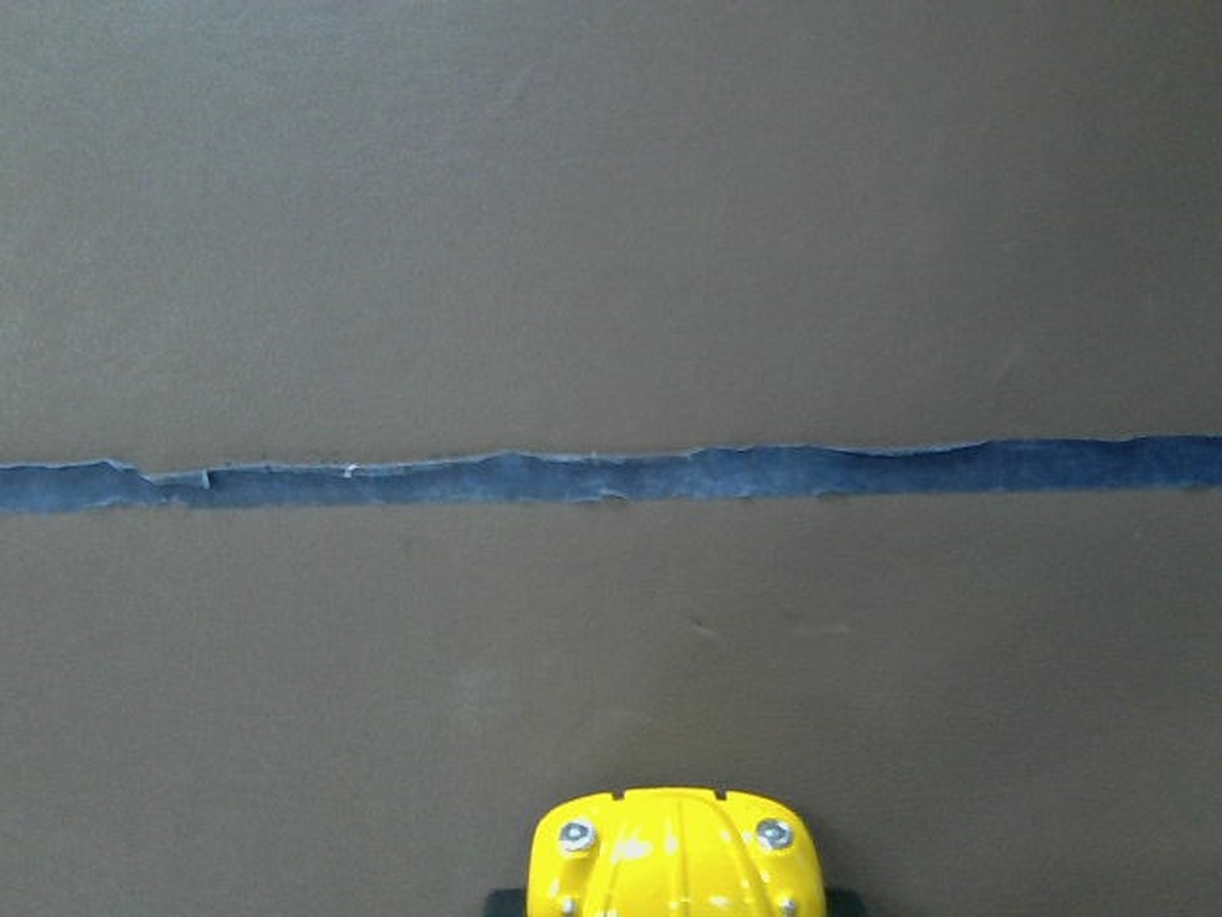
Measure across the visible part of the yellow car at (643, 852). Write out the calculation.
True size ≈ 4.4 cm
Edges: (531, 852), (814, 852)
Size in pixels = 814 − 531 = 283 px
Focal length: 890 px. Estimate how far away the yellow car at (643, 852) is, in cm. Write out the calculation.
Distance = focal length × true size ÷ size in pixels = 890 × 4.4 ÷ 283 = 13.8 cm
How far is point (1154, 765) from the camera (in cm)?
16.1
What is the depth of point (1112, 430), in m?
0.168
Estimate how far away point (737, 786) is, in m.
0.159
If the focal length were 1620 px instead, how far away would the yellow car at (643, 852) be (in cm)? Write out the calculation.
Distance = focal length × true size ÷ size in pixels = 1620 × 4.4 ÷ 283 = 25.2 cm
